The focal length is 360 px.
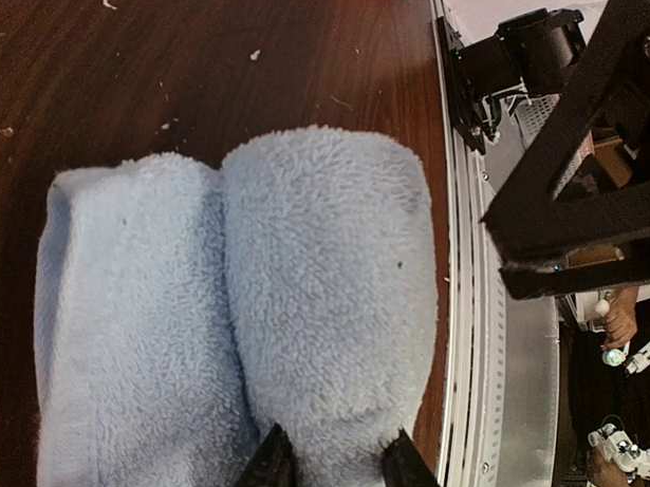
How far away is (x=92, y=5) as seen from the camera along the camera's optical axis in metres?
0.088

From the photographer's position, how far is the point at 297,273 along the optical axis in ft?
0.261

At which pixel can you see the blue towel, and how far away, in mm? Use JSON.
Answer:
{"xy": [302, 307], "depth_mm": 79}

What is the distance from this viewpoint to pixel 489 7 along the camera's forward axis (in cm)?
46.1

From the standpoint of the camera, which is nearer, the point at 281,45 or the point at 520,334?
the point at 281,45

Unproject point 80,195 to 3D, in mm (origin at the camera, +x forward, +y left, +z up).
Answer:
(66, 54, 11)

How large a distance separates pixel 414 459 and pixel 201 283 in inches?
2.62

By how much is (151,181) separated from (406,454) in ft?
0.288

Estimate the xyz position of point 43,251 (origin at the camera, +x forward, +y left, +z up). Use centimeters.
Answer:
(6.9, 6.9, -0.1)

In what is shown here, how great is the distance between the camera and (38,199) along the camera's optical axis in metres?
0.074

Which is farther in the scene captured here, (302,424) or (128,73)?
(128,73)

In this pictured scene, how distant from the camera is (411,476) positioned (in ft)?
0.203

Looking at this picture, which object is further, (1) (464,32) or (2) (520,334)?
(1) (464,32)

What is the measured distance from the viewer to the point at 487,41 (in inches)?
12.37

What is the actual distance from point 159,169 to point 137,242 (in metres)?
0.018

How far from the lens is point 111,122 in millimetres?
93

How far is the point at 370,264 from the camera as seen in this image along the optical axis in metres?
0.078

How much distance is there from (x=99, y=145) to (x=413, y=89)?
0.243m
